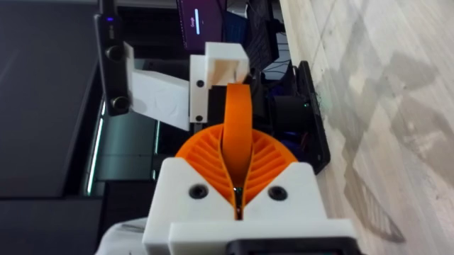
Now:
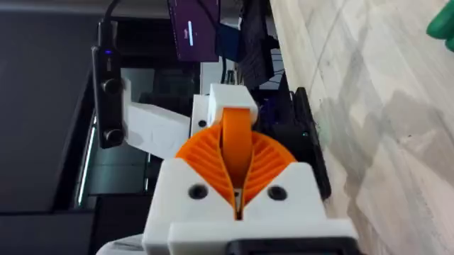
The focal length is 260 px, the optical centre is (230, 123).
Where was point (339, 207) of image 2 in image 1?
[337, 172]
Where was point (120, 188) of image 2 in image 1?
[127, 177]
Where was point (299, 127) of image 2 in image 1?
[301, 99]
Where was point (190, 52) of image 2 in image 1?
[196, 40]
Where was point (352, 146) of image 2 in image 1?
[352, 112]
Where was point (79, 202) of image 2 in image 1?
[89, 191]
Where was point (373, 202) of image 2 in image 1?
[370, 162]
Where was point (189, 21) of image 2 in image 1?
[196, 9]
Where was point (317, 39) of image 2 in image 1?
[320, 10]
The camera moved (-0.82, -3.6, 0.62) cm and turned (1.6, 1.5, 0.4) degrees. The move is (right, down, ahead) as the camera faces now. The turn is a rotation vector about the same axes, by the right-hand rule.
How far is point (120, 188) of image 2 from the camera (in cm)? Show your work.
In image 1: (127, 177)
Lens distortion: small
Corrected for the turn = (127, 177) rotated by (-1.6, -1.5, -0.4) degrees = (119, 186)
Shift in y = 186 - 188 = -2 px, too small to triangulate
Depth by eye: about 346.8 cm
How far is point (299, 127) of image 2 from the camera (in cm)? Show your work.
In image 1: (301, 99)
Lens distortion: small
Corrected for the turn = (301, 99) rotated by (-1.6, -1.5, -0.4) degrees = (293, 106)
Shift in y = 106 - 127 = -21 px
Pixels from centre = 106 - 123 = -17 px
Depth = (focal length * move down - pixels from centre * move ahead) / shift = (260 * (-3.6) - (-17) * 0.62) / (-21) = (-936 - (-10.54)) / (-21) = -925.46 / (-21) = 44.1 cm
